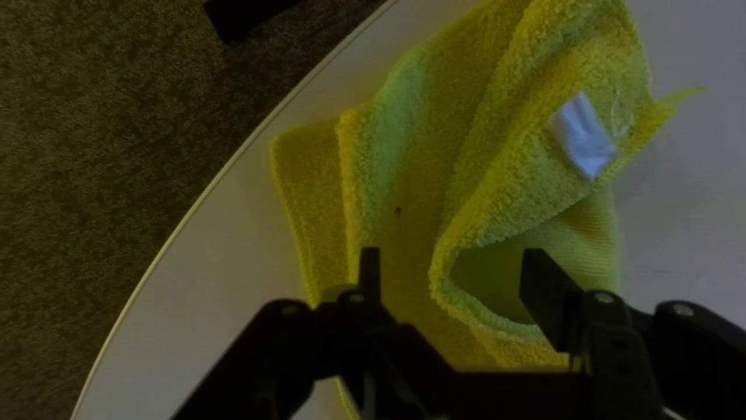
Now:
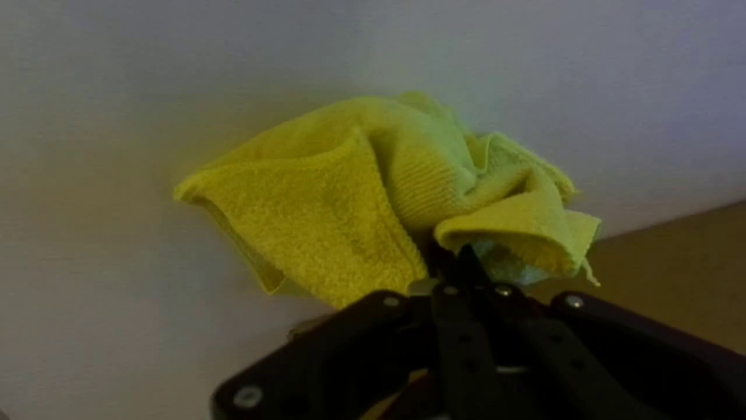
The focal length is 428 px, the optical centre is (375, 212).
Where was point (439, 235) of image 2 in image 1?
moved
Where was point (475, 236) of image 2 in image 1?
moved
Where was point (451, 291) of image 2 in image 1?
on the gripper
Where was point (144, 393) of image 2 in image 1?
out of view
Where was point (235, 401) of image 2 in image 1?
on the gripper
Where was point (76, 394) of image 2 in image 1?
out of view
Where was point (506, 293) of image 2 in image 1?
on the gripper
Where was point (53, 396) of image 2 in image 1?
out of view
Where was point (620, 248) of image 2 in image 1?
out of view
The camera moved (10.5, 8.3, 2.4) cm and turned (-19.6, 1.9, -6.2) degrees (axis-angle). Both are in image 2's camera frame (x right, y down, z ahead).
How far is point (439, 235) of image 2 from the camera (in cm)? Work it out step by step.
Match in image 1: it moved, so can't triangulate
Depth by eye ≈ 15.6 cm
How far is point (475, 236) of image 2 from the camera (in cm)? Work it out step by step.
Match in image 1: it moved, so can't triangulate
Depth by eye ≈ 15.5 cm
